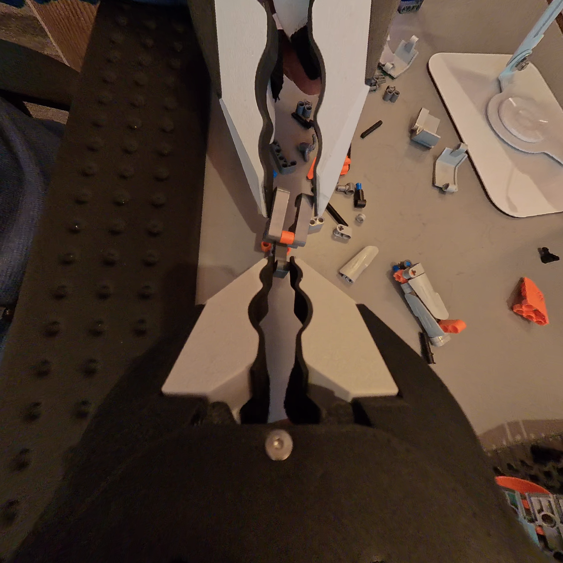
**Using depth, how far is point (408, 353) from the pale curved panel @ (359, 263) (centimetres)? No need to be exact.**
13

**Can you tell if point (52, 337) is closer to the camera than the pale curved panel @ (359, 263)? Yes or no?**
Yes.

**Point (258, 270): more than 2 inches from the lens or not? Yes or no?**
Yes.

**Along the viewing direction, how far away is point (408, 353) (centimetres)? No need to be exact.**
7

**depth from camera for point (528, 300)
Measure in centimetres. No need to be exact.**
20

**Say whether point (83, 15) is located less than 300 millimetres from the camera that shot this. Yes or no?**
No.

